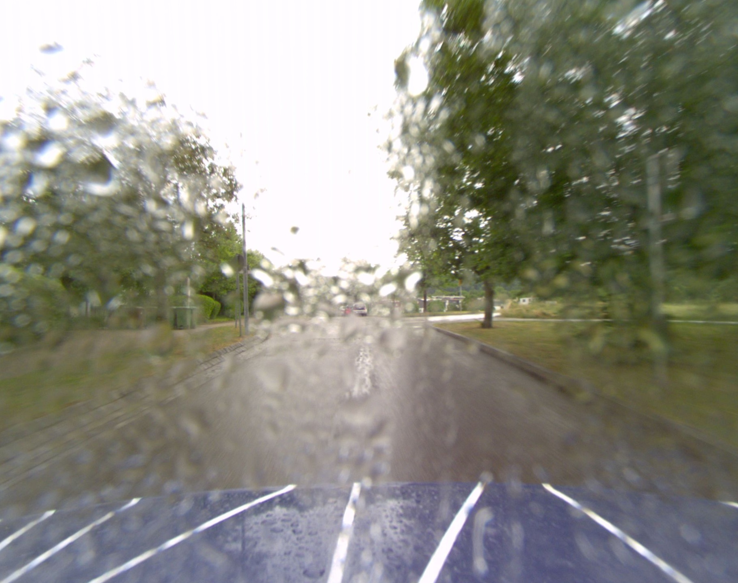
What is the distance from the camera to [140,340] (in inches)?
504

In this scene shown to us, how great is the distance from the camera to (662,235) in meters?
4.94

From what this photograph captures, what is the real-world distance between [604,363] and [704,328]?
31.4ft

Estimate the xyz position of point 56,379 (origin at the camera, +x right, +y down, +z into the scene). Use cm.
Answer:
(-539, 152, 617)

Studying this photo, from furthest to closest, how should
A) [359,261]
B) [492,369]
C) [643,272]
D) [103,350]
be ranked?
[359,261] > [103,350] > [492,369] > [643,272]

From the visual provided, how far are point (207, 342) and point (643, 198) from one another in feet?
36.2

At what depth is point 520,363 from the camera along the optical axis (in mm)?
7827

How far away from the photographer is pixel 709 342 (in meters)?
10.4

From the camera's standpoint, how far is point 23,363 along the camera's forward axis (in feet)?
28.1

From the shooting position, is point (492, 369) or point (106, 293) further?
point (106, 293)

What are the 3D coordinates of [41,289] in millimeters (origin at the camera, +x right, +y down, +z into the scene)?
(-9891, -41, 10841)

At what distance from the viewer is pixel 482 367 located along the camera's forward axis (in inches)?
315

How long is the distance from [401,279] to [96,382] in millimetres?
26082

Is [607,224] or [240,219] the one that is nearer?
[607,224]

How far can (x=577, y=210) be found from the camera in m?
6.46

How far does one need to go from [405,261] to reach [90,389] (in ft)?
92.5

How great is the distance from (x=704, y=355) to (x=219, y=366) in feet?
36.4

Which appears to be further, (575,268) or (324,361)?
(324,361)

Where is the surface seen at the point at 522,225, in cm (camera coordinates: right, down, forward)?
(321, -139, 788)

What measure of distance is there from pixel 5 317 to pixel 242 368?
6.61 metres

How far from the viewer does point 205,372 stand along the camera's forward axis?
25.7 ft

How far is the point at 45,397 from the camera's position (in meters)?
5.13

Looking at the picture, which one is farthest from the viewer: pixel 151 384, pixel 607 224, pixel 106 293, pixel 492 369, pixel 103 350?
pixel 106 293
